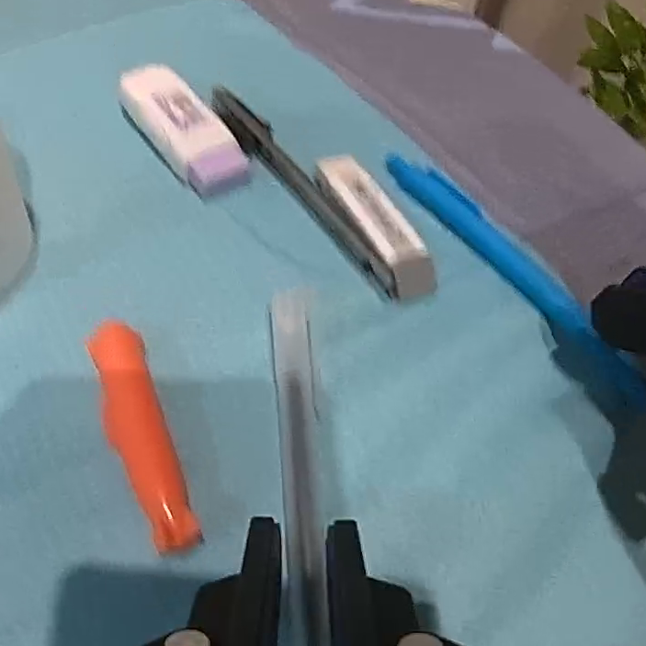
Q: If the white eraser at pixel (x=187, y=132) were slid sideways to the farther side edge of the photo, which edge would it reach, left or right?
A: right
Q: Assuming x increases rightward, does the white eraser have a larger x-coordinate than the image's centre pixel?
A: no
